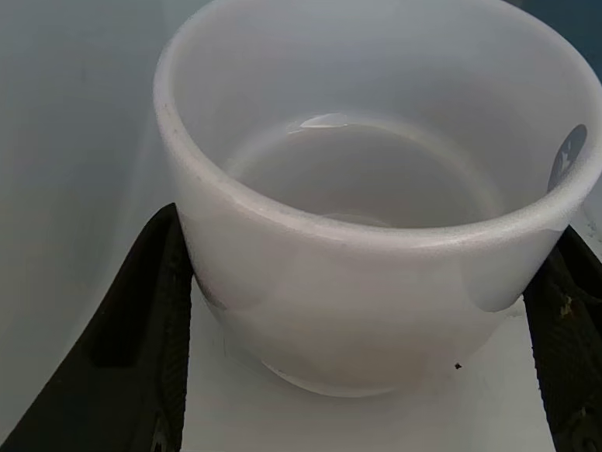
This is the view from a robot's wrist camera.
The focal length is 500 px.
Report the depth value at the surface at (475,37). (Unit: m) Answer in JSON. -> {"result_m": 0.113}
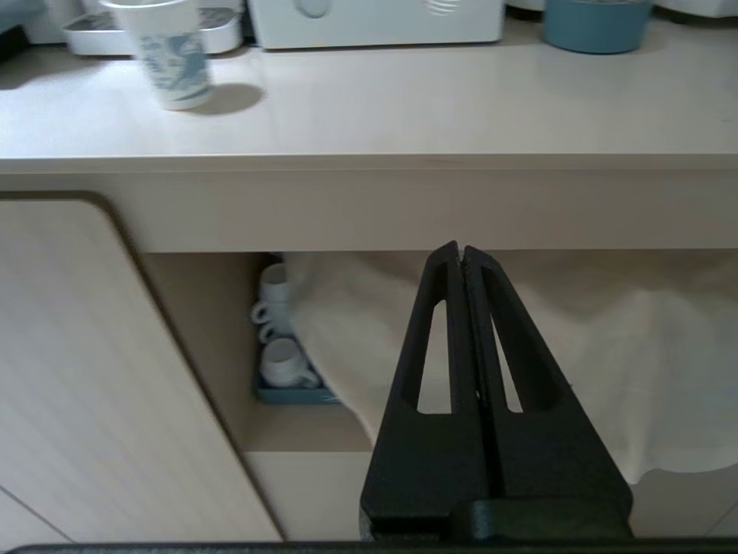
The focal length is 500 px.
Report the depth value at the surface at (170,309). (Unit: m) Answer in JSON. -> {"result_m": 0.562}
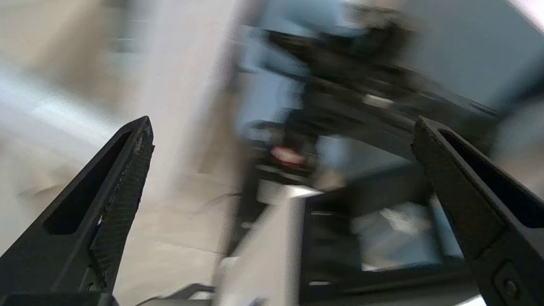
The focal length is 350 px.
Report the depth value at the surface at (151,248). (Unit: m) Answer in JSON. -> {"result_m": 1.339}
